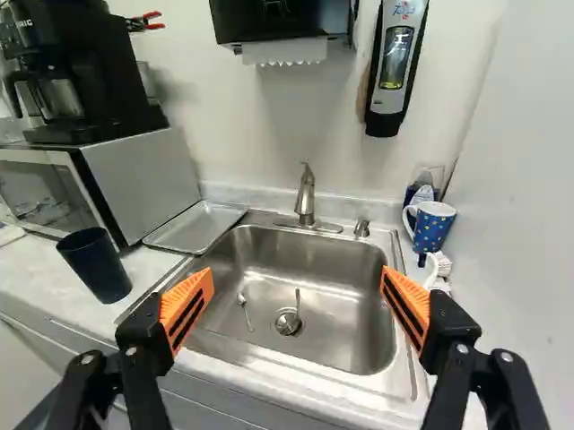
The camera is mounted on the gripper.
the sink located at x=368, y=300 to the patterned mug located at x=432, y=225 depth separation (metres): 0.132
camera-nearest of the faucet located at x=307, y=198 and the microwave located at x=148, y=179: faucet
sensor-to-tray located at x=195, y=227 distance (metres): 0.759
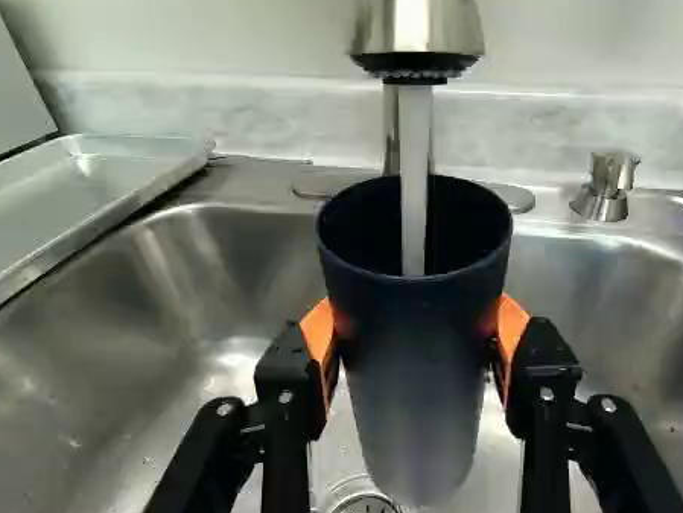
pixel x=656, y=265 to pixel x=624, y=420 depth separation (metres): 0.158
camera-nearest of pixel x=40, y=201 and the sink located at x=81, y=393: sink located at x=81, y=393
sensor-to-pixel x=676, y=416 distance (metres): 0.257
